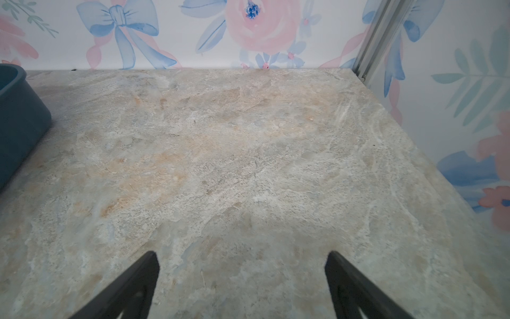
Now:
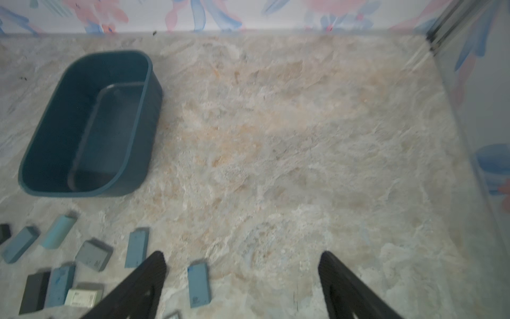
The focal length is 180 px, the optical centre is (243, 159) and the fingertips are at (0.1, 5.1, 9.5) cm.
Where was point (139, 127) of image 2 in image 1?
out of view
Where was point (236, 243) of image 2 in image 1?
out of view
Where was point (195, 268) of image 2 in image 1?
out of view
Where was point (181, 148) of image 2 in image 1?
[54, 193]
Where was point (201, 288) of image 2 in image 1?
out of view
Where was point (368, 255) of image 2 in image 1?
out of view
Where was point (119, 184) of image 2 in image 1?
out of view
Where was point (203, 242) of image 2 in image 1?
out of view
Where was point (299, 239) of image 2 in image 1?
out of view
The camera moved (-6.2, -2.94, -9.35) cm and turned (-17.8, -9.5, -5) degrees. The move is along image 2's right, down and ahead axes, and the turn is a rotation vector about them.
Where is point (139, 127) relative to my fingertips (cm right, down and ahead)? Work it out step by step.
Match in image 1: out of view, so can't triangulate
Estimated depth ≈ 26.2 cm
Right of the camera ≈ -15.2 cm
Down from the camera ≈ -4.3 cm
Offset = (right, down, depth) - fingertips = (-15.2, -4.3, 26.2) - (0.1, 5.1, 9.5) = (-15.3, -9.4, 16.7) cm
Is that point where the fingertips would close? no
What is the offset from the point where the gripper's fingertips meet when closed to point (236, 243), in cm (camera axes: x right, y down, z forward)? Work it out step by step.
Match in image 1: out of view, so can't triangulate
Estimated depth ≈ 25.7 cm
Right of the camera ≈ -0.9 cm
Down from the camera ≈ 11.2 cm
Offset = (right, down, depth) - fingertips = (-0.9, 11.2, 25.7) - (0.1, 5.1, 9.5) = (-1.0, 6.1, 16.2) cm
Is that point where the fingertips would close? no
